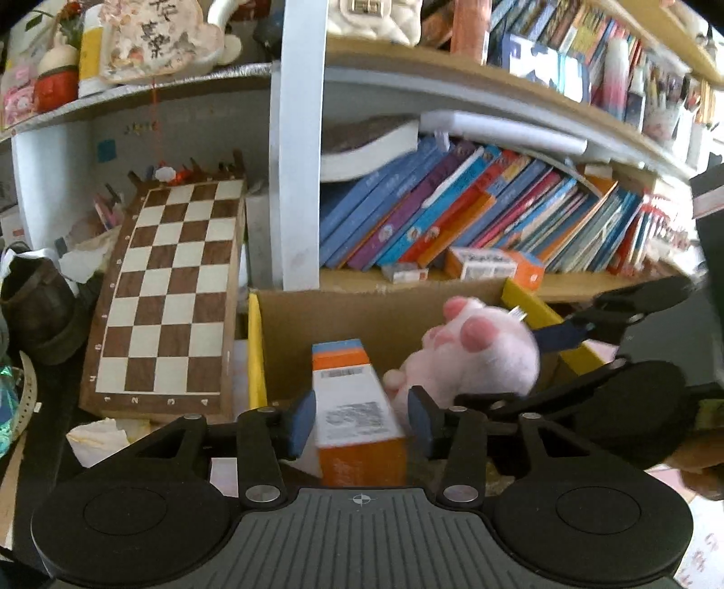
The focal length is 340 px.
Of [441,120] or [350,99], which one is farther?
[350,99]

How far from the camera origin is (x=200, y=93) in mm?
441

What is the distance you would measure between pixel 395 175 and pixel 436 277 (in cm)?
15.0

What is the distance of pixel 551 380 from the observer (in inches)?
9.84

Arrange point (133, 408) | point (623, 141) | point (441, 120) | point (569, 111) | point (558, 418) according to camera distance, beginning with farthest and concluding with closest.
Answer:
point (623, 141)
point (569, 111)
point (441, 120)
point (133, 408)
point (558, 418)

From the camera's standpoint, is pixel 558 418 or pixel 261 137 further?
pixel 261 137

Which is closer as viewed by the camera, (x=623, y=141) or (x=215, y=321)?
(x=215, y=321)

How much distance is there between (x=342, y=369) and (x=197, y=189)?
11.11 inches

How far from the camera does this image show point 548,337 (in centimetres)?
19.7

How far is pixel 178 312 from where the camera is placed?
10.64 inches

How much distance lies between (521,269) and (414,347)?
0.242m

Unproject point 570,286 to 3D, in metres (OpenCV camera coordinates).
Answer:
(0.350, -0.044, 0.494)

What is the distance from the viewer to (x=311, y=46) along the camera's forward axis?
22.8 centimetres

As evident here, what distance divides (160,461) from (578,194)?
632 millimetres

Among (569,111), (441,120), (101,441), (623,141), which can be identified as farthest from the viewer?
(623,141)

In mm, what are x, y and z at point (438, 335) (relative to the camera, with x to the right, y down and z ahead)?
(45, 14, 200)

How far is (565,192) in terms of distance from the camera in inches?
18.59

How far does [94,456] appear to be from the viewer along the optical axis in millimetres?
194

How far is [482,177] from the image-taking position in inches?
16.60

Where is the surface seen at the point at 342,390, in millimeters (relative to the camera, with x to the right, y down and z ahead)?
(-12, 46, 195)

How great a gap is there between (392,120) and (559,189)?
284 mm

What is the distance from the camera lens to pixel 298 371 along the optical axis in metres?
0.289

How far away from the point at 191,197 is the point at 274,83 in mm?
163
